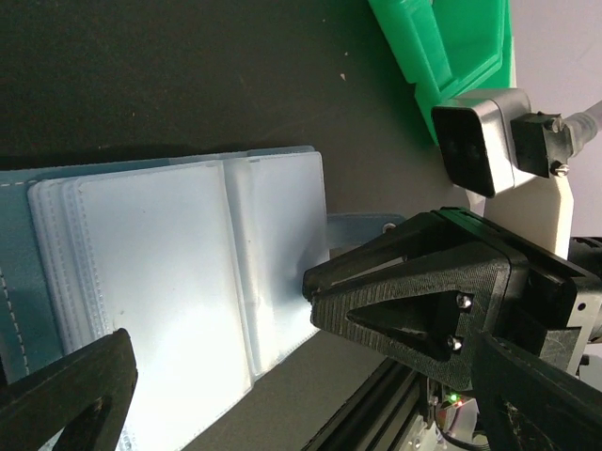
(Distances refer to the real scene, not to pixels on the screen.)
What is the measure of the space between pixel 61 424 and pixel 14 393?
0.011 metres

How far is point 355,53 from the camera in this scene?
0.849 ft

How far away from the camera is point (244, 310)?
5.95 inches

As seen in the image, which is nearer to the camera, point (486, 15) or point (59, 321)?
point (59, 321)

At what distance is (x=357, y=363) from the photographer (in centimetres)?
27.0

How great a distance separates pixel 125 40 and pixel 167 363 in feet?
0.345

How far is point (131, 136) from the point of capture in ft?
0.395

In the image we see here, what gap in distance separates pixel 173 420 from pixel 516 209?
0.168 metres

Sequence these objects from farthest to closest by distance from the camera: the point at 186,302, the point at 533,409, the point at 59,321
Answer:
1. the point at 186,302
2. the point at 59,321
3. the point at 533,409

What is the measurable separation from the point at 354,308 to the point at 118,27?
0.139 meters

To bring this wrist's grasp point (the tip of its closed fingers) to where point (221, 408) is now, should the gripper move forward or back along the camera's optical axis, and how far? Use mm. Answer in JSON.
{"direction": "forward", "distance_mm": 43}

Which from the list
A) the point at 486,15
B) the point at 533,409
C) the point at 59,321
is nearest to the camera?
the point at 533,409

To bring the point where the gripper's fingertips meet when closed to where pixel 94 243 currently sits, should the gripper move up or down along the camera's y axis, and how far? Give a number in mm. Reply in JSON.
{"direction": "up", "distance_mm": 29}

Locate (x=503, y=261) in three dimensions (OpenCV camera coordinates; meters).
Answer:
(0.080, 0.013, 0.146)

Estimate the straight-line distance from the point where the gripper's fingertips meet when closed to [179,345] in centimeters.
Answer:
5.0

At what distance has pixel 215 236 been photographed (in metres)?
0.136

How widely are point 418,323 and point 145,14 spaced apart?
16.9 centimetres

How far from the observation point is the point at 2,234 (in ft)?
0.290

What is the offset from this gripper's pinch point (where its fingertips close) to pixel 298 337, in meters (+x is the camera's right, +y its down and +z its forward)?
(-0.002, 0.020, 0.083)

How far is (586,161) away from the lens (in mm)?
625

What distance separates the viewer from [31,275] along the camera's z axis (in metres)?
0.092

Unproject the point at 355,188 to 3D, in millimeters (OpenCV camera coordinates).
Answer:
(37, -28, 262)

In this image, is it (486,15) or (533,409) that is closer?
(533,409)

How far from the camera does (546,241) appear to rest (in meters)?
0.159

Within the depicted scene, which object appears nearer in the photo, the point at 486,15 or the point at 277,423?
the point at 277,423

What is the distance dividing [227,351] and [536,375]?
10.4 cm

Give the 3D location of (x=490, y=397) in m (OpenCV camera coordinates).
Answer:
(0.044, 0.040, 0.086)
